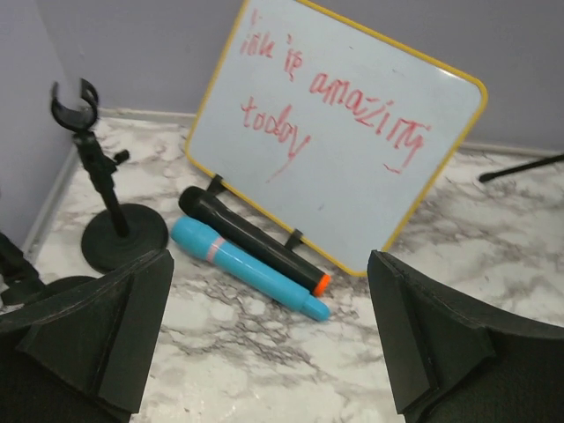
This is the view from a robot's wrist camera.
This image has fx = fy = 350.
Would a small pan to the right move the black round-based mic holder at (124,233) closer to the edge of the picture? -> Yes
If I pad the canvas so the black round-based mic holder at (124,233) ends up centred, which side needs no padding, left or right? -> Right
